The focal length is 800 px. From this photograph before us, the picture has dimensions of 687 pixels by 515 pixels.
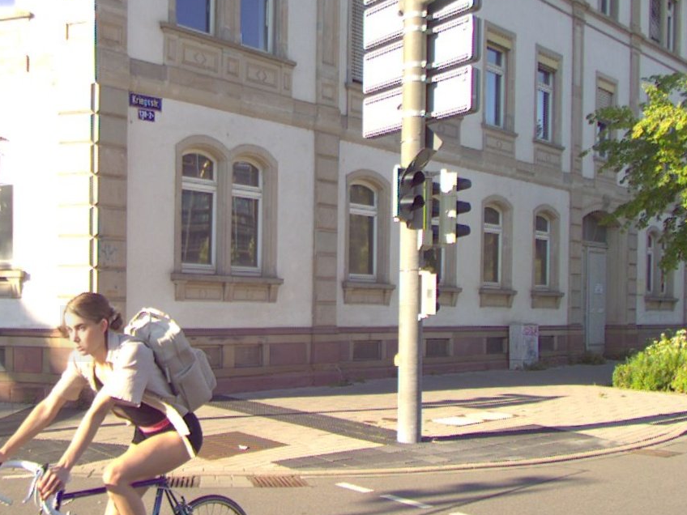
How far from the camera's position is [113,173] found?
36.7ft

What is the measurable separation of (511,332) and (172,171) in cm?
1062

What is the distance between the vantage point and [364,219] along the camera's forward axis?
53.3 ft

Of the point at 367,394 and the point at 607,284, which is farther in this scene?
the point at 607,284

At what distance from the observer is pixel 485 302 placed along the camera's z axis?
19185mm

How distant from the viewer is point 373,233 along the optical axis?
1665cm

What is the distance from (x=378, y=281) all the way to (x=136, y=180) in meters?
5.99

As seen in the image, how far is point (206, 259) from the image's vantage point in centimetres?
1284

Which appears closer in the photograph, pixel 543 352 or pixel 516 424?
pixel 516 424

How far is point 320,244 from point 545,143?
355 inches

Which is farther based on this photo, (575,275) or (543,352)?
(575,275)

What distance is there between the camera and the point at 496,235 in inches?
793

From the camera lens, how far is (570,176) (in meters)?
22.3

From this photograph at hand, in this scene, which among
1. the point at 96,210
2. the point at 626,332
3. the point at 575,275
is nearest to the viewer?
the point at 96,210

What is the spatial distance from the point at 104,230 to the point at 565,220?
46.8 ft

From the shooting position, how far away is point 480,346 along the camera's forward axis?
18.9m

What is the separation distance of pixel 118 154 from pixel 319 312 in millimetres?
4868

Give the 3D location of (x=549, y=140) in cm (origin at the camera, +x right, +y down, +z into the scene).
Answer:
(499, -277, 2157)

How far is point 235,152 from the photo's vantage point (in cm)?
1312

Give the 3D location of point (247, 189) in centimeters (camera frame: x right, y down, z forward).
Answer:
(-163, -111, 1352)

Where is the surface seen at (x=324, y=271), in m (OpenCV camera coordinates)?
(-0.37, 0.25, 14.56)

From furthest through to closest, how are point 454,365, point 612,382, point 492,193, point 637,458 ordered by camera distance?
point 492,193, point 454,365, point 612,382, point 637,458

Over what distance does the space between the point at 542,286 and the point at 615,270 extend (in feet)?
15.4
